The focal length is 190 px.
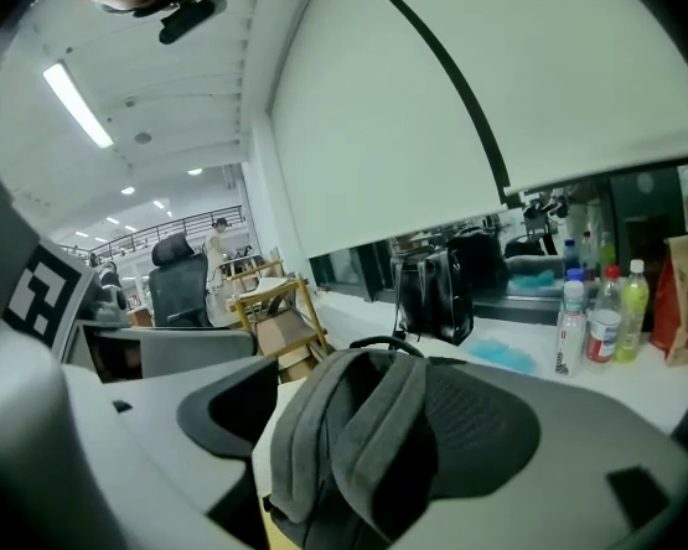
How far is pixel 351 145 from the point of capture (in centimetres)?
76.1

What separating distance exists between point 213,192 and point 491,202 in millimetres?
6181

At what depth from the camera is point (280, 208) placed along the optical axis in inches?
68.58

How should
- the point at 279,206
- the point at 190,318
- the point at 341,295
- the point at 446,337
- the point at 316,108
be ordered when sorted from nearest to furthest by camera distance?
the point at 446,337 → the point at 190,318 → the point at 316,108 → the point at 341,295 → the point at 279,206

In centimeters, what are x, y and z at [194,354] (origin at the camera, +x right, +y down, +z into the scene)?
(-10.8, 5.8, 10.9)

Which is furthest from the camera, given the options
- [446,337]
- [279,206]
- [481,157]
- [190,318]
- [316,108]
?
[279,206]

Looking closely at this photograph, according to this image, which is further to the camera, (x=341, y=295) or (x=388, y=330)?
(x=341, y=295)

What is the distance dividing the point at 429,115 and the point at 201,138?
3075 millimetres

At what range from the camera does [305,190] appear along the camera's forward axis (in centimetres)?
135.2

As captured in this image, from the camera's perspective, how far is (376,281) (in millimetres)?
1140

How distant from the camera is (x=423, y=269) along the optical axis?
1.712 feet

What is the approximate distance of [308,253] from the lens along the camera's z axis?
1.726 m

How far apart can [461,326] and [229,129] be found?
10.841 ft

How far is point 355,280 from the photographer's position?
1662mm

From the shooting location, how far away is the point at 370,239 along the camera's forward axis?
87.2cm

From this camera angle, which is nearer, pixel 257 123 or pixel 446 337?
pixel 446 337

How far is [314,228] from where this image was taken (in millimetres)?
1419

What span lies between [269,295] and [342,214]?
614 millimetres

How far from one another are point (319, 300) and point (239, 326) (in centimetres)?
141.9

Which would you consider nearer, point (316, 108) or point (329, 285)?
point (316, 108)

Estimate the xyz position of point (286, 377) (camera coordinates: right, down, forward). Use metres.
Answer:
(-0.376, 0.676, 1.128)

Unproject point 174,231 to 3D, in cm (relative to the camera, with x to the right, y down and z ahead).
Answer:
(-490.1, -123.4, 425.1)

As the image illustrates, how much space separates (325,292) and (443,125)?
5.062 ft
